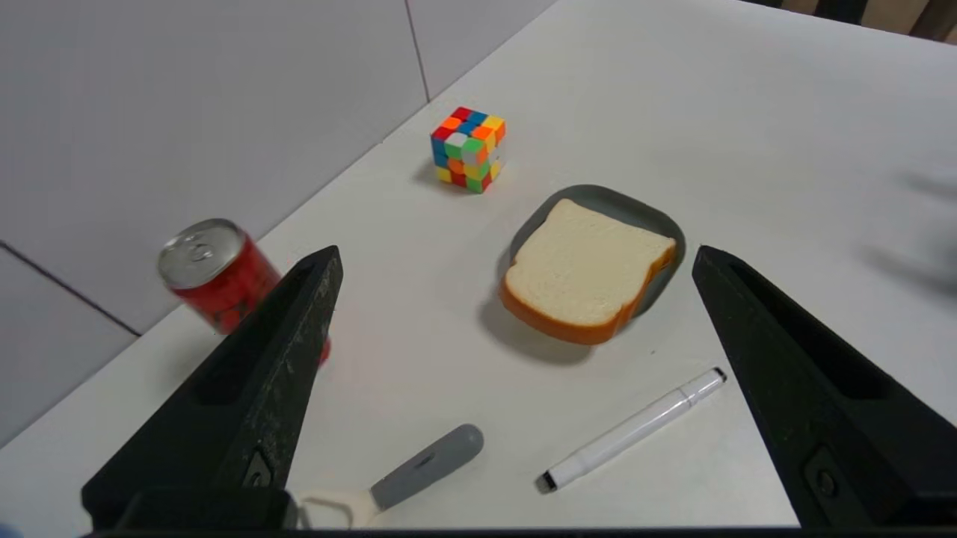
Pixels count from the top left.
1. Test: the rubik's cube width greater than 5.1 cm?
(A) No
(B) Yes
B
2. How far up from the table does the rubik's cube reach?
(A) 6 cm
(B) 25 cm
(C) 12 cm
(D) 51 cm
A
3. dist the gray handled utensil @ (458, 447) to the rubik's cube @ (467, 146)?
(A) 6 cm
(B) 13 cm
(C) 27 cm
C
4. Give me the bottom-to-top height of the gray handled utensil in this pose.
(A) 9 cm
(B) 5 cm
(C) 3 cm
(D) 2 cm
D
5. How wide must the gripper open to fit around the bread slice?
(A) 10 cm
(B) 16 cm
A
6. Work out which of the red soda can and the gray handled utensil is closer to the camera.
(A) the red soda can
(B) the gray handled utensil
A
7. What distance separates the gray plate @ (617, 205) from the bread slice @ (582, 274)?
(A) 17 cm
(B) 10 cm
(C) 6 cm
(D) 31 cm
B
